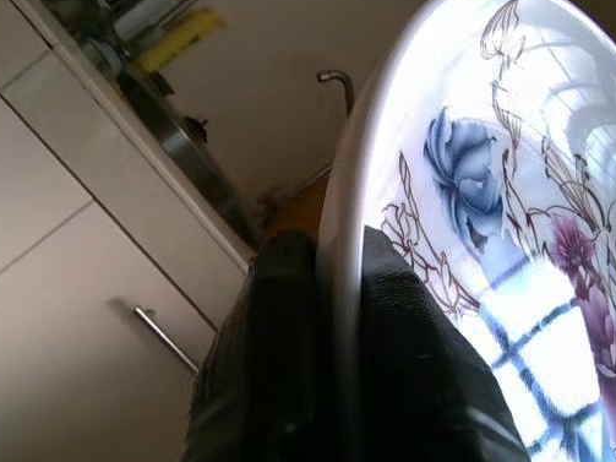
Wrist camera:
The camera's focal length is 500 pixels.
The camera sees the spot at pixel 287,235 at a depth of 0.082 meters.
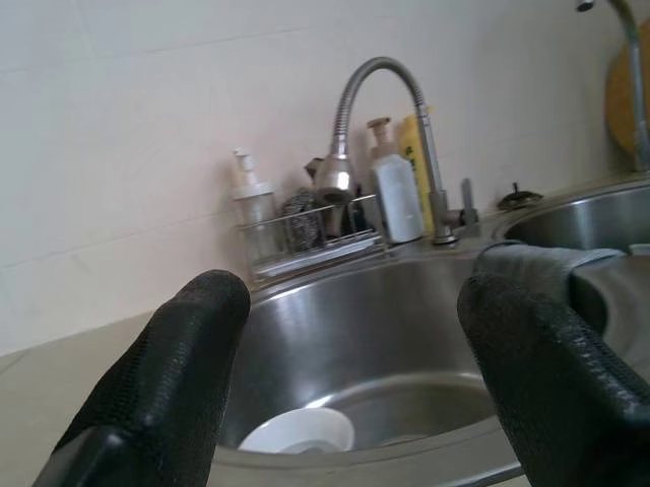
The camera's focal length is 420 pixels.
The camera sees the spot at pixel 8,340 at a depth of 0.529 meters.
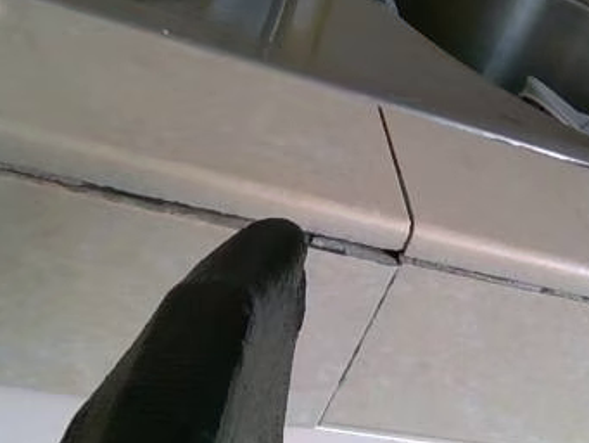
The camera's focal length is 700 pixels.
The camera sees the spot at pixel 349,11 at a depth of 0.341 meters.
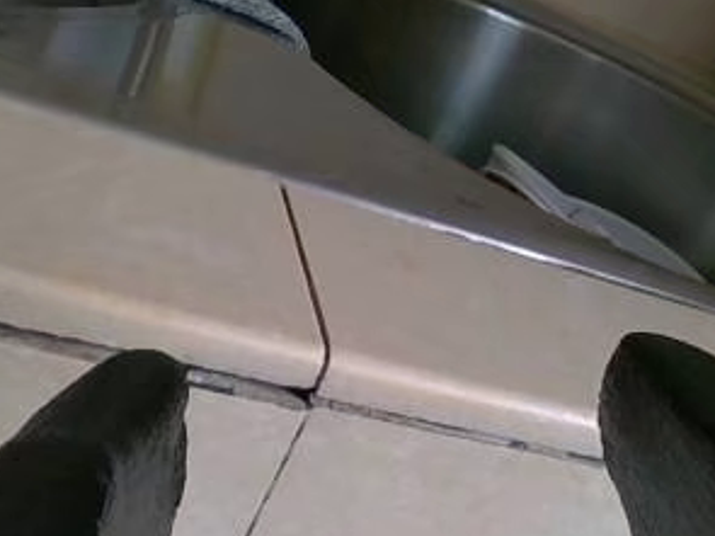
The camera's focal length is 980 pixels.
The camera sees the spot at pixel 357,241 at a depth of 0.227 meters.
